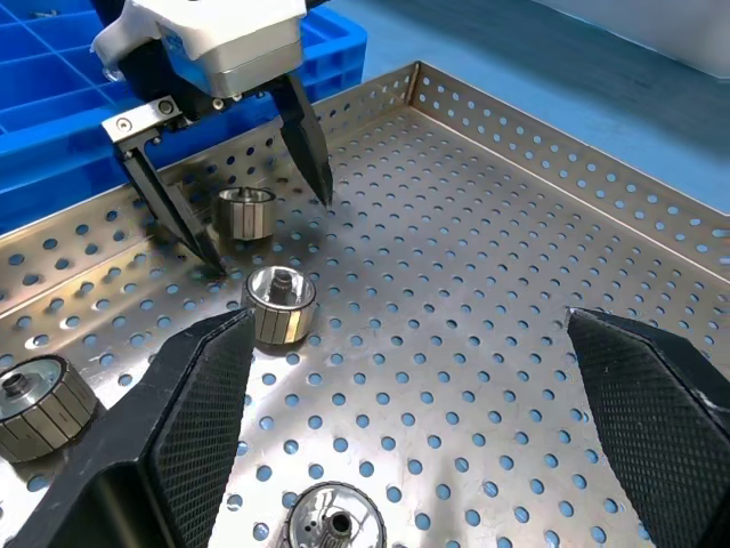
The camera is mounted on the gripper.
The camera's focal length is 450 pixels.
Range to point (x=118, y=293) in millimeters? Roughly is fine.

228 mm

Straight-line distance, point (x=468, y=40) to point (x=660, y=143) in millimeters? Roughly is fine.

232 mm

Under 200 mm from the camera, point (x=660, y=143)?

nope

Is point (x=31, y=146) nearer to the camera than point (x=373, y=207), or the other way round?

point (x=31, y=146)

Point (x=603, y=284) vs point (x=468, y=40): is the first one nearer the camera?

yep

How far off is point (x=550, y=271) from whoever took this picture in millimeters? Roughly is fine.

284 mm

